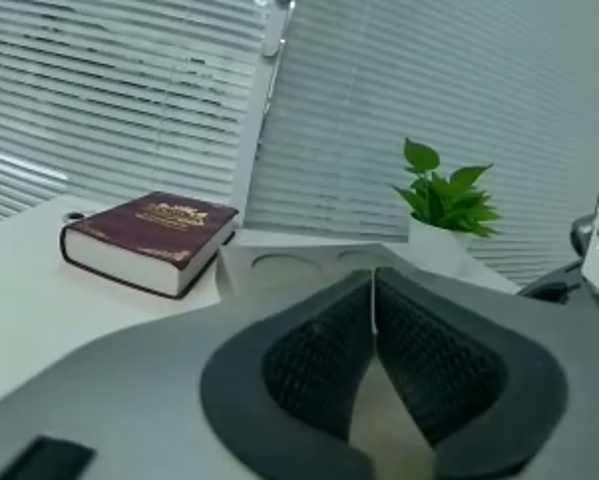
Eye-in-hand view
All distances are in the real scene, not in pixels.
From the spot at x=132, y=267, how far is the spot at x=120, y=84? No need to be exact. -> Close to 34 cm.
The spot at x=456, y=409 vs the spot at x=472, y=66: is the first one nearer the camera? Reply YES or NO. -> YES
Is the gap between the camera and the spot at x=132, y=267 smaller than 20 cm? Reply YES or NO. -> NO
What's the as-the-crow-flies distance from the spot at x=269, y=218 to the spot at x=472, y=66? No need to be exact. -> Looks like 54 cm.
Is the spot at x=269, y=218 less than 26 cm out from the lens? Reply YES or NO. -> NO
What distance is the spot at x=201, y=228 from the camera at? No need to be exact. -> Approximately 42 cm.
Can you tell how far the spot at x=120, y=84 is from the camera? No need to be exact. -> Roughly 47 cm.
